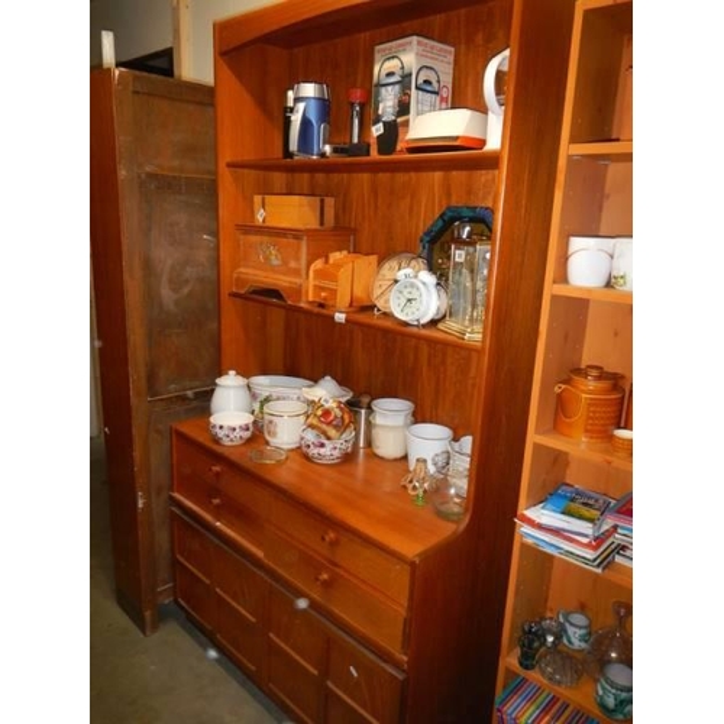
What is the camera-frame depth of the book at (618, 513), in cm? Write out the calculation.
Edge pixels: (629, 492), (629, 529)
True size parallel to the image plane: about 8.8 cm
Size in pixels = 529 - 492 = 37 px
Focal length: about 600 px
Distance from the camera = focal length * true size / size in pixels = 600 * 8.8 / 37 = 142.7 cm
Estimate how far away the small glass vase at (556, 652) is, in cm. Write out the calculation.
Edge pixels: (543, 621), (577, 682)
True size parallel to the image plane: about 18.2 cm
Size in pixels = sqrt((577 - 543)^2 + (682 - 621)^2) = 70 px
Distance from the camera = focal length * true size / size in pixels = 600 * 18.2 / 70 = 156.0 cm
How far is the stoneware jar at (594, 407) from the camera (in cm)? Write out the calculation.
Edge pixels: (589, 365), (589, 440)
True size parallel to the image plane: about 17.4 cm
Size in pixels = 440 - 365 = 75 px
Distance from the camera = focal length * true size / size in pixels = 600 * 17.4 / 75 = 139.2 cm
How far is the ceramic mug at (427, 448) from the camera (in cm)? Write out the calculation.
Edge pixels: (430, 423), (430, 473)
True size parallel to the image plane: about 14.7 cm
Size in pixels = 473 - 423 = 50 px
Distance from the camera = focal length * true size / size in pixels = 600 * 14.7 / 50 = 176.4 cm
